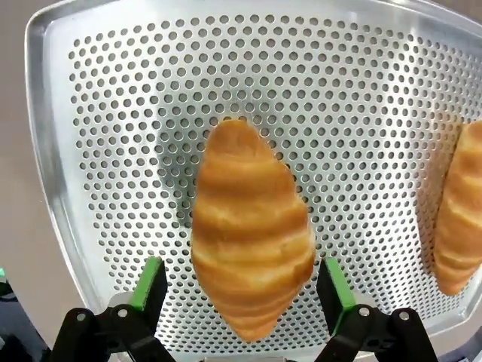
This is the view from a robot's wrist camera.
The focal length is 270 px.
> Would you say the bread at x=253, y=245 is wider than 10 cm?
No
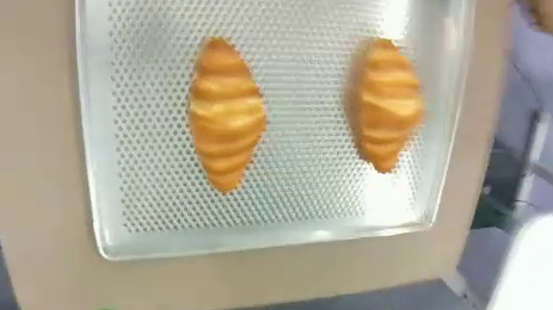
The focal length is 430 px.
> Would you say the croissant at x=226, y=111 is wider than 2.6 cm?
Yes
